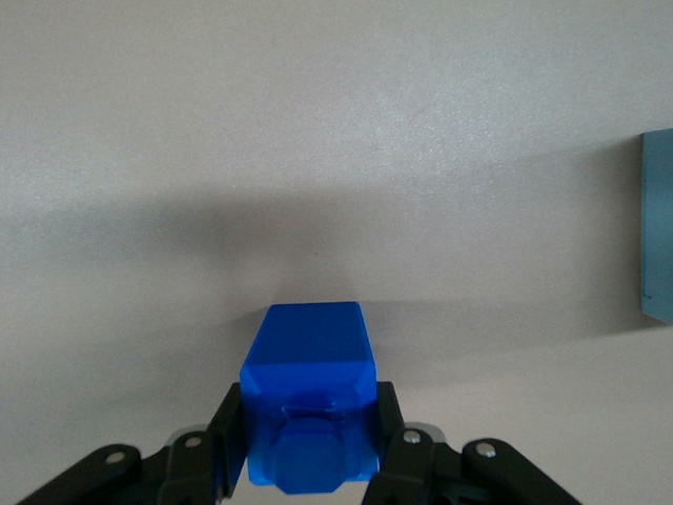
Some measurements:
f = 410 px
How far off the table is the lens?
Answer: 19.5 cm
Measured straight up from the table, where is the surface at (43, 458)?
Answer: 0.0 cm
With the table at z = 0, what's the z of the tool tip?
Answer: 5.2 cm
